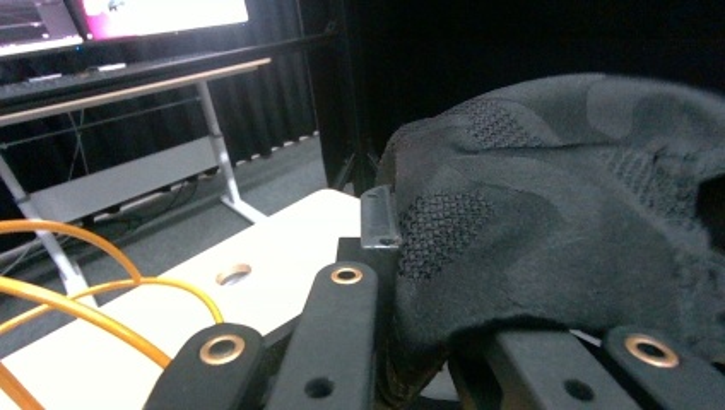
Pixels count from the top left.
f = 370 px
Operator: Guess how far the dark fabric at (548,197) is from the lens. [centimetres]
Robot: 7.2 centimetres from the camera.
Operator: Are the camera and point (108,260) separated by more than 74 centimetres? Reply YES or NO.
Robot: YES
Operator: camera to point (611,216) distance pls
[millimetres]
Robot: I'd say 70 millimetres.
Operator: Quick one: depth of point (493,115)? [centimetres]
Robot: 8.2 centimetres.
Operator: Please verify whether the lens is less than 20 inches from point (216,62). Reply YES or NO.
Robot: NO
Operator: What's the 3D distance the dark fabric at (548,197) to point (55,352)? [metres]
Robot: About 0.544 metres.
